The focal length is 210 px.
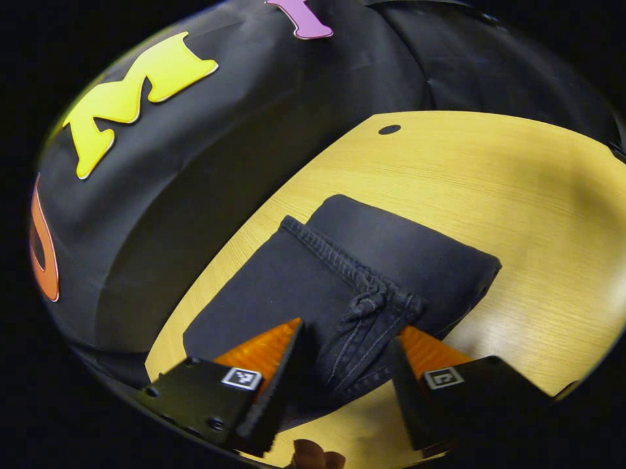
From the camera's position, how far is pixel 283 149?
0.33m

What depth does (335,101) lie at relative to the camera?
11.74 inches

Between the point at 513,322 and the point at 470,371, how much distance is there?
0.273ft

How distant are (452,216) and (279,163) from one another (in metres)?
0.29

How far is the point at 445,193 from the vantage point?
18.6cm

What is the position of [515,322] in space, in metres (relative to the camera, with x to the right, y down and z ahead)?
(0.141, 0.074, 0.083)

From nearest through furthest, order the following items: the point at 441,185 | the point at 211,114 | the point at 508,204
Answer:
the point at 508,204, the point at 441,185, the point at 211,114

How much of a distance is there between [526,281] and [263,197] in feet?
1.29

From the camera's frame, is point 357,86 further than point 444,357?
Yes

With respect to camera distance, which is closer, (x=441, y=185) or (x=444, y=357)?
(x=444, y=357)

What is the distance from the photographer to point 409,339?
10.2 cm

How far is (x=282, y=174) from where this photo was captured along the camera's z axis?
358mm

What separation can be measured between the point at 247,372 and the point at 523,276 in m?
0.20

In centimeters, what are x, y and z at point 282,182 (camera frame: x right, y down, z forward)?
(-5.8, -10.5, 36.6)

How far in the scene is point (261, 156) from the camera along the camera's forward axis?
320mm

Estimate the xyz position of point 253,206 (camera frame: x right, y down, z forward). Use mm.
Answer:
(-111, -57, 371)

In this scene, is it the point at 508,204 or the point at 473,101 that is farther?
the point at 473,101

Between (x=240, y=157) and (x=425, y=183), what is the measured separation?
0.28 metres

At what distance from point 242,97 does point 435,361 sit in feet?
1.28

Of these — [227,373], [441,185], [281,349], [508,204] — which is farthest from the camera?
[441,185]

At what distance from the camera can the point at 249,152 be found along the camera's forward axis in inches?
12.11

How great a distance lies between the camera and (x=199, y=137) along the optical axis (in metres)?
0.26

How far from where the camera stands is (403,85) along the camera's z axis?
267 millimetres
